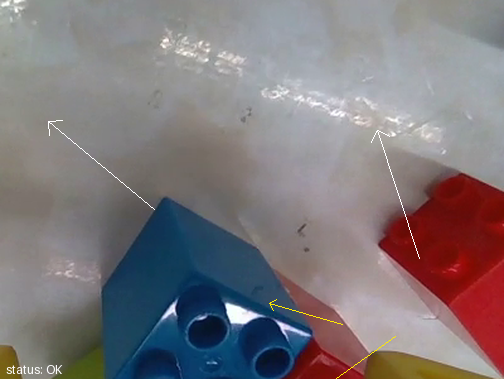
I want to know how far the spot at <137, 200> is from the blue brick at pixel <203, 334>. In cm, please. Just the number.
4.2
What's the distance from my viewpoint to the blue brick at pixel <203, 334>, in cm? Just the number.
9.7
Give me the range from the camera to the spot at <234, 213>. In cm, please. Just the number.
13.3
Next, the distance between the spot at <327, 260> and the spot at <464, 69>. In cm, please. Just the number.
6.3
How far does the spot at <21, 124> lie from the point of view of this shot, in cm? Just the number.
10.9
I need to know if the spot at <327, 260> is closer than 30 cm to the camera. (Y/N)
Y
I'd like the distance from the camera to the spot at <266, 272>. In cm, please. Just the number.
12.0
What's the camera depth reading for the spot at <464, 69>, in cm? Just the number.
13.8
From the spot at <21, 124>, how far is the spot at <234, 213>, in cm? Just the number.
5.8
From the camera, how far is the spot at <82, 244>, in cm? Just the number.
12.3
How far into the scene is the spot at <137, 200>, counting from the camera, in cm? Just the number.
12.4
